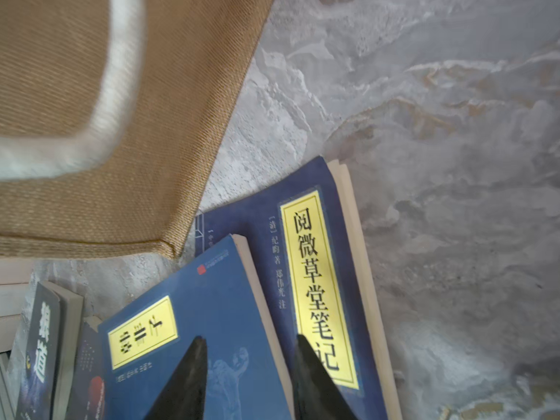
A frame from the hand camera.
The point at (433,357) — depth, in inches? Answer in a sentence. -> The z-distance from the camera to the point at (433,357) is 5.0 inches.
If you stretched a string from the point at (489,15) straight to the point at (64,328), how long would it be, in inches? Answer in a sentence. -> The 3D distance between the point at (489,15) and the point at (64,328) comes to 18.6 inches.
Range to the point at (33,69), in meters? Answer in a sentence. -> Looking through the camera, the point at (33,69) is about 0.110 meters away.
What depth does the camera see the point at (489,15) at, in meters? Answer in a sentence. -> Along the camera's viewing axis, the point at (489,15) is 0.136 meters out.
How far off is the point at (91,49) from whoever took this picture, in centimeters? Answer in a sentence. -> The point at (91,49) appears at a camera distance of 12.6 centimeters.
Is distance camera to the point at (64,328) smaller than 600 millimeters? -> yes
